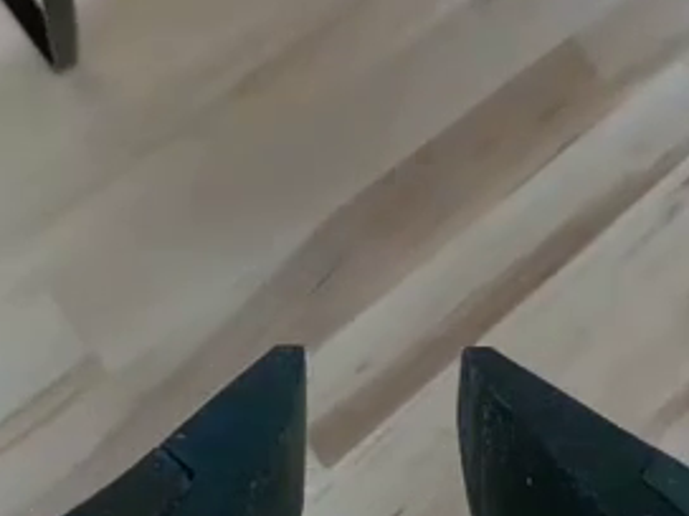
lens-to-spot at <464, 165> distance - 390 mm
the spot at <616, 304> depth value - 412 mm
point-to-point distance the spot at <616, 304>–the spot at <378, 193> - 136 mm
measured distance the spot at <168, 13> to the spot at <464, 165> - 152 mm
the spot at <320, 198> to the spot at <685, 499> straight line - 305 mm
the spot at <320, 198> distance from lens - 365 mm
